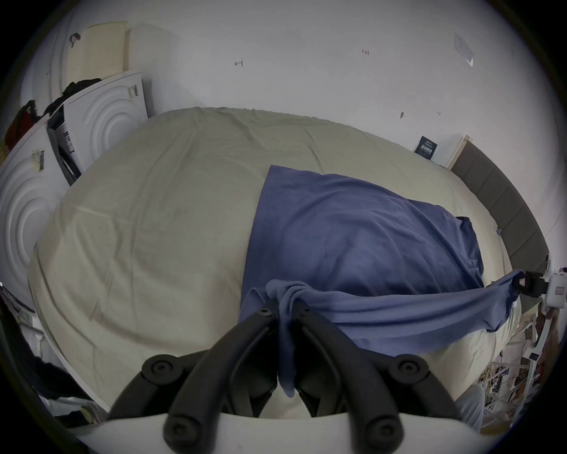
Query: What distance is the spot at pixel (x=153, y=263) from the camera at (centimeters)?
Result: 18.9 centimeters.
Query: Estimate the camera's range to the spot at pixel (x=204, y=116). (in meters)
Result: 0.586 meters.
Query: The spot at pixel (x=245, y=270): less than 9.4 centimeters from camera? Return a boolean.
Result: False
